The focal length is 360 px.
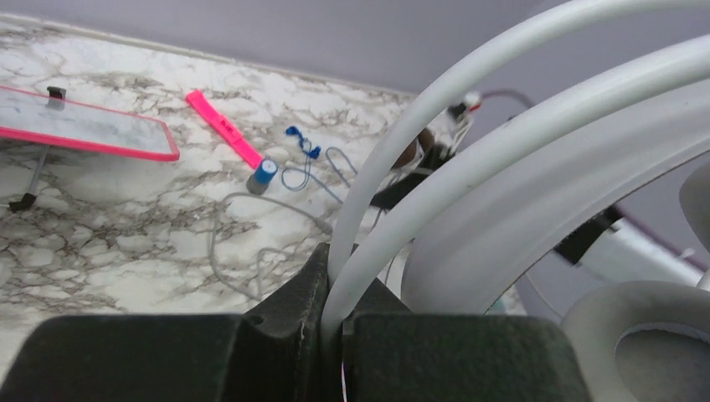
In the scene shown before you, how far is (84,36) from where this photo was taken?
54.2 cm

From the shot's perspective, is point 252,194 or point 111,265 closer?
point 111,265

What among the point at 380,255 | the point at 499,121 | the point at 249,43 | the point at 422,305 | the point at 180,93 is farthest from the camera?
the point at 499,121

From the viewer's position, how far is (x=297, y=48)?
2.320 ft

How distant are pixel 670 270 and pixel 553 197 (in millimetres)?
363

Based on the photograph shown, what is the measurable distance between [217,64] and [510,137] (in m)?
0.693

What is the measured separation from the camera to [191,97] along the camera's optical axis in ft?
1.901

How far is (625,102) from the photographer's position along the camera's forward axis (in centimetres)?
6.2

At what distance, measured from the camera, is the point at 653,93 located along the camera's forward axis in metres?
0.061

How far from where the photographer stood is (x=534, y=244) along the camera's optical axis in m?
0.086

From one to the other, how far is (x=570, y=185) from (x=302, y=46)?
71.2cm

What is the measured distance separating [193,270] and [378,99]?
1.876 feet

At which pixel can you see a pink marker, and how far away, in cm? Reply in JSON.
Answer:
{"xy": [224, 130], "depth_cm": 58.6}

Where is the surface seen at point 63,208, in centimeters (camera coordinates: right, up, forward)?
(-35.5, -0.3, 43.1)

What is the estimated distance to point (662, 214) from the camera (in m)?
0.622

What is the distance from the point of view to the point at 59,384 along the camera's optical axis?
1.17 inches

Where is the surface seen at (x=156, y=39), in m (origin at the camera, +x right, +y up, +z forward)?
(-0.340, 0.278, 0.603)
